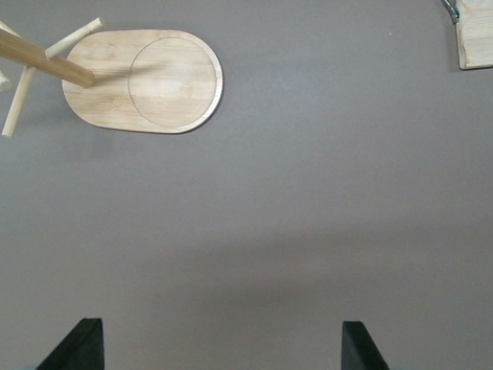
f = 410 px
Q1. Where does the rack at (8, 44) sit laterally compared with the fingertips, in mm?
A1. 206 millimetres to the left

Q2. Along the gripper's pointing direction, how far is the fingertip plane from the rack at (8, 44), in mm?
A2. ~210 millimetres

